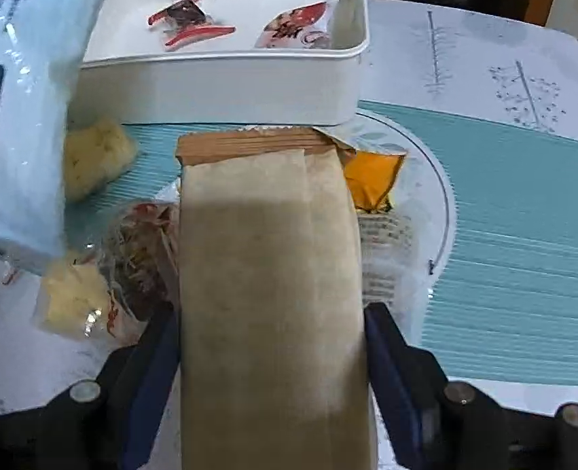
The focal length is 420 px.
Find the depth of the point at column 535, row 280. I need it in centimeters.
26.5 centimetres

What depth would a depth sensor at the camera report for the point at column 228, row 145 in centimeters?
13.1 centimetres

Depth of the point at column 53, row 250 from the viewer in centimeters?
12.7 centimetres

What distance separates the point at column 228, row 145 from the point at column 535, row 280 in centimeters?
24.9 centimetres

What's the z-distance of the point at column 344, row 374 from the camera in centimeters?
10.4 centimetres

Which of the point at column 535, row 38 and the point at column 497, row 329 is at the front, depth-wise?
the point at column 497, row 329

